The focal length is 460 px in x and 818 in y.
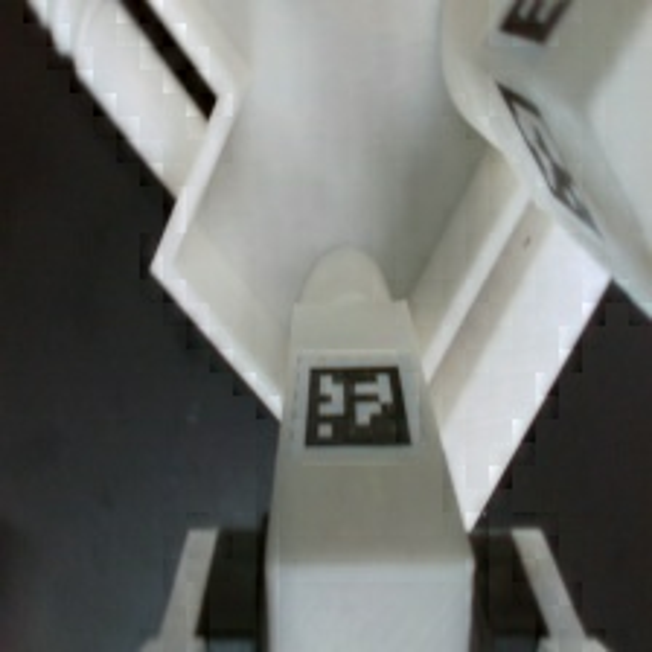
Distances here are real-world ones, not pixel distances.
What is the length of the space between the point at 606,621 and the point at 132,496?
0.19 m

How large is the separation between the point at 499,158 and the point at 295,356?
0.247 ft

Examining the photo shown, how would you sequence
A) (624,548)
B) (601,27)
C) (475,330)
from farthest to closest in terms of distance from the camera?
(624,548) → (475,330) → (601,27)

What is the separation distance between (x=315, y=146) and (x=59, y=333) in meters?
0.09

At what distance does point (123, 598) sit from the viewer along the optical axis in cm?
17.3

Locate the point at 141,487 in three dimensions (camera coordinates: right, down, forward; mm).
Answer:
(-68, 34, 165)

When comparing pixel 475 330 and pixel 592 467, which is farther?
pixel 592 467

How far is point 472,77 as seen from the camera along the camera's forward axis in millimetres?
107

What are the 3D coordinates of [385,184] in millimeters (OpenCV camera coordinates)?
(17, -24, 146)

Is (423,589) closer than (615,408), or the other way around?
(423,589)

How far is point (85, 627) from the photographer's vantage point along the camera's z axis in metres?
0.17

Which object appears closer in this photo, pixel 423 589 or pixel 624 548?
pixel 423 589

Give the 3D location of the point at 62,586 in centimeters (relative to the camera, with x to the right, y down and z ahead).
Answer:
(-9.9, 5.5, 17.1)

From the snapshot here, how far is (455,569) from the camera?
0.07 meters

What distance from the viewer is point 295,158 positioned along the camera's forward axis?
143mm

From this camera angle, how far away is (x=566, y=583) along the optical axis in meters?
0.18

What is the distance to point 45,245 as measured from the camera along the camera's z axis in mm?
145

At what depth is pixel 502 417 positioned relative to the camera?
135 millimetres

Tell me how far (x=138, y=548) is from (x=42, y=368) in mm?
49

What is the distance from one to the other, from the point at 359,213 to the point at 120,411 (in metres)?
0.09

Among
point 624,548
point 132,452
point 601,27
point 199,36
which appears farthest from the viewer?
point 624,548

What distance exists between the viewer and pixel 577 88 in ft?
0.20

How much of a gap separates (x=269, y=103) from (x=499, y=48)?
7.1 cm
